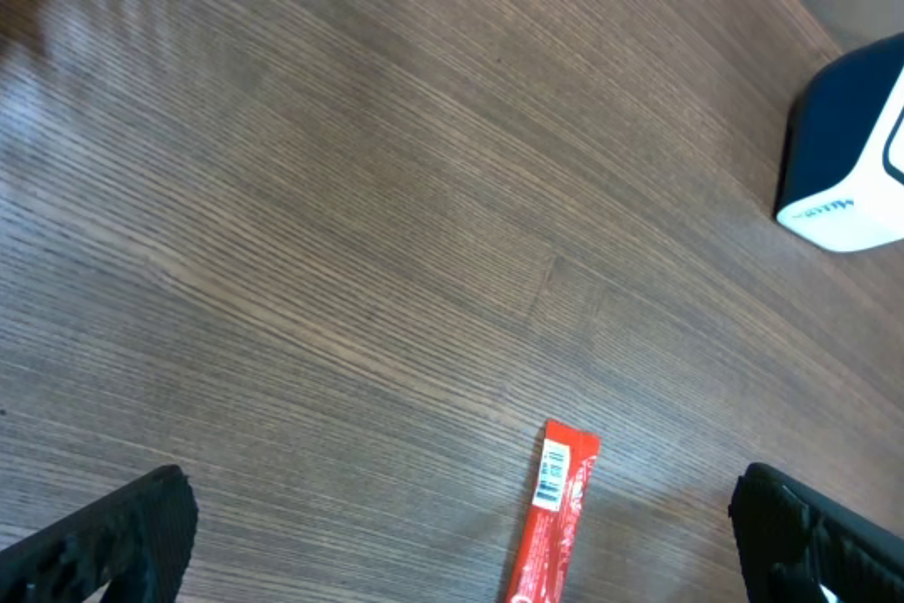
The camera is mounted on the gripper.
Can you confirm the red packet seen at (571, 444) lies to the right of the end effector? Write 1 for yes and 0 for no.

1

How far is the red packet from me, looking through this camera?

The estimated depth of the red packet from the camera is 28.4cm.

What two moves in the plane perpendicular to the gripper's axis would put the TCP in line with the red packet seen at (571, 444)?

Aligning the claw with the red packet seen at (571, 444) in the tool frame takes 5.5cm right and 11.9cm down.

